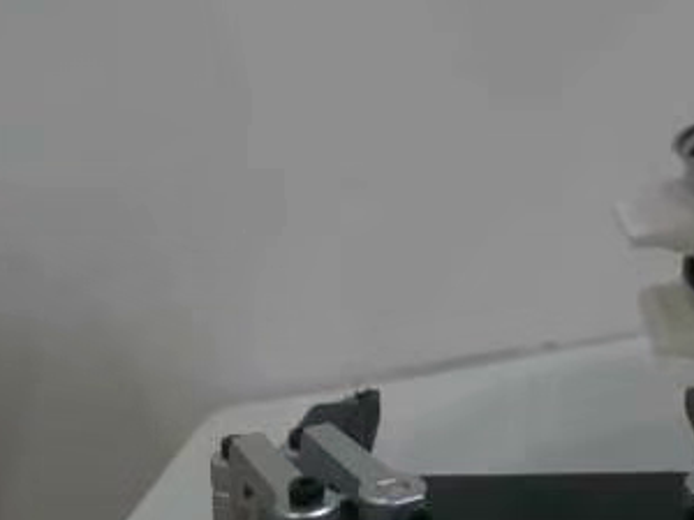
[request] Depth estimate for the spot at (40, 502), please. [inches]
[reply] 33.1 in
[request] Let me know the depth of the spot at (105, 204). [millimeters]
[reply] 734 mm
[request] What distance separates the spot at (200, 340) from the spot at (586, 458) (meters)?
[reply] 0.391 m
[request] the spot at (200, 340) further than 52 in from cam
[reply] No
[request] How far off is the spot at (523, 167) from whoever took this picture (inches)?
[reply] 25.6 in
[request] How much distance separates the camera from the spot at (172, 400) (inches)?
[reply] 30.7 in
